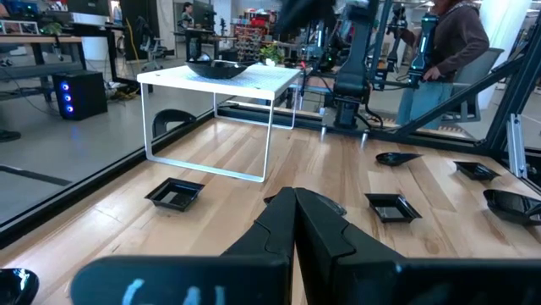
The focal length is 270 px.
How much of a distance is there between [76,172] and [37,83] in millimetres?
2216

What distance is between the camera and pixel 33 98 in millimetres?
3559

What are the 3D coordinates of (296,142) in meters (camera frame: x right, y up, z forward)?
(0.057, 0.029, 0.658)

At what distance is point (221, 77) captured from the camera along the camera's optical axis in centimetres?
47.2

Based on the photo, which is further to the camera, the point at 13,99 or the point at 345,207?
the point at 13,99

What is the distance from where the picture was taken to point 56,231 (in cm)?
32.2

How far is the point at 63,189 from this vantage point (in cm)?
37.6

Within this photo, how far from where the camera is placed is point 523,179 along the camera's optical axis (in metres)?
0.572

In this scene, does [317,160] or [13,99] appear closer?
[317,160]

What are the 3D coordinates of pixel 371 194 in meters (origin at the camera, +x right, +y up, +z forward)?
(0.159, -0.063, 0.438)

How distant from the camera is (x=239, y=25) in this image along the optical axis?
4106 mm

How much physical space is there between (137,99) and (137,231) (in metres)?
4.220

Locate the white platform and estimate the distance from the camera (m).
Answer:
(245, 83), 0.457 m

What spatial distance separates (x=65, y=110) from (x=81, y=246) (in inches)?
139.70

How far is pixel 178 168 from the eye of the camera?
49.2cm

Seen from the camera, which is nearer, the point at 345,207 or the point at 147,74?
the point at 345,207

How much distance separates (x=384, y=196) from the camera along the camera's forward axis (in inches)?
17.16

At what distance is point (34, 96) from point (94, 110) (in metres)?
0.979
